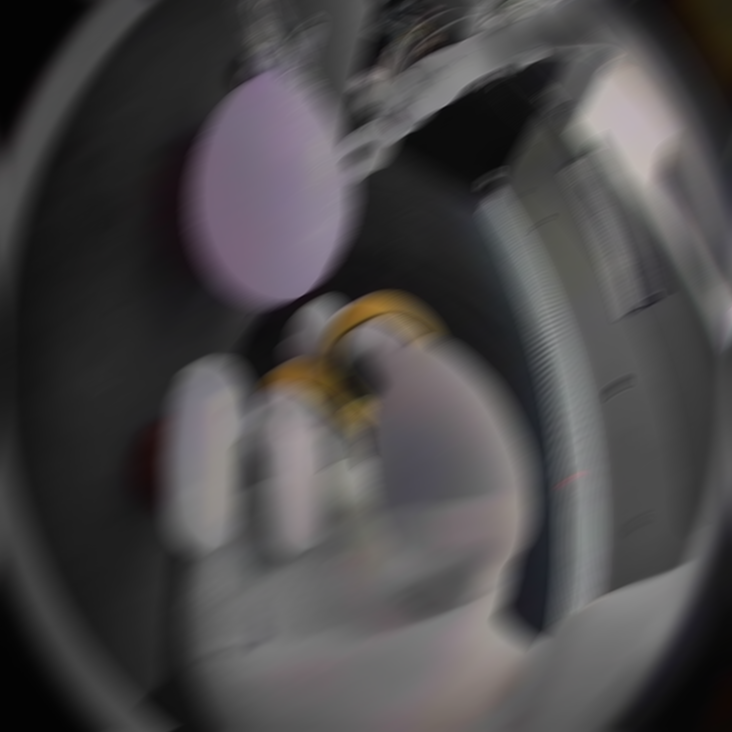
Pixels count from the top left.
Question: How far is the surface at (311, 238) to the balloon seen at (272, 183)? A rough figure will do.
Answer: 46 millimeters

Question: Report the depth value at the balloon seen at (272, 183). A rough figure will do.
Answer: 109 millimeters

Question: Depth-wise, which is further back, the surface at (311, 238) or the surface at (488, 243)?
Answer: the surface at (488, 243)

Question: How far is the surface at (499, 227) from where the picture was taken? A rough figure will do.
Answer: 1827 millimeters

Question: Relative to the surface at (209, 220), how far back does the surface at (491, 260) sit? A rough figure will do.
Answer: 1374 millimeters

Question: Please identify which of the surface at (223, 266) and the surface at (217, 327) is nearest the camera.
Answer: the surface at (223, 266)

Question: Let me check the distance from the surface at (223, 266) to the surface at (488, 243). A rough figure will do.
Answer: 2183 millimeters

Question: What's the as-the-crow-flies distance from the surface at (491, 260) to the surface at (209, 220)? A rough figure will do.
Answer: 1974 millimeters

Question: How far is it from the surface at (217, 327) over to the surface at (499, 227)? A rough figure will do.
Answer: 2672 millimeters

